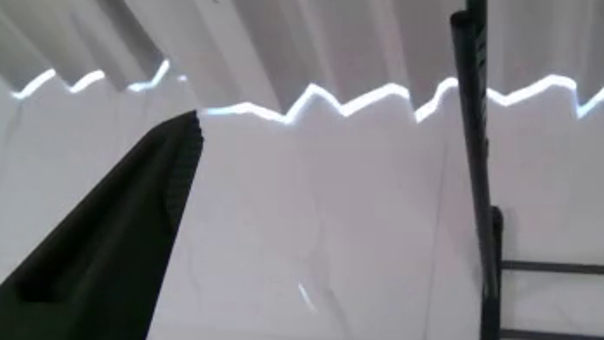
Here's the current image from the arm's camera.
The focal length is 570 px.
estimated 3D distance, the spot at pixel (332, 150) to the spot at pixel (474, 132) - 0.8 m
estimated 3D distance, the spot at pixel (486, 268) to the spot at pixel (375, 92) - 0.6 m
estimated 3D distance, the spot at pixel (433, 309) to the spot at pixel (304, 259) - 0.3 m
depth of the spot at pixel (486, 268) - 0.9 m
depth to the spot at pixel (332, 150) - 1.4 m
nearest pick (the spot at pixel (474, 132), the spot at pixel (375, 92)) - The spot at pixel (474, 132)
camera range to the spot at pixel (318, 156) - 1.4 m
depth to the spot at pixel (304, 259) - 1.2 m
